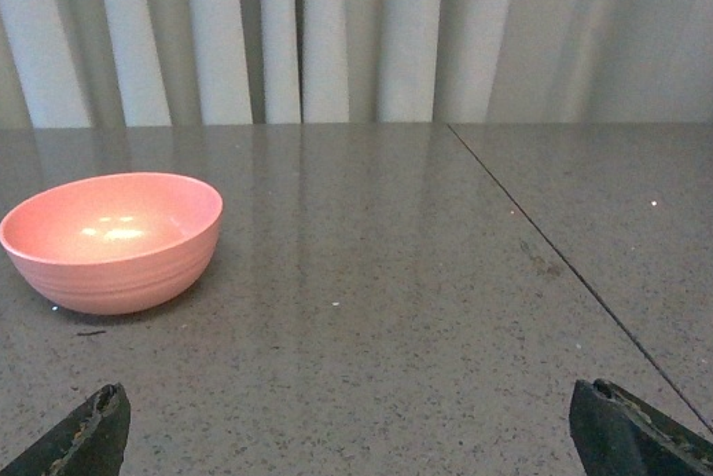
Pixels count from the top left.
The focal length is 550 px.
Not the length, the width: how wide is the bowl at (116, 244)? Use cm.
11.9 cm.

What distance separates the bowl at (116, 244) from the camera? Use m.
0.402 m.

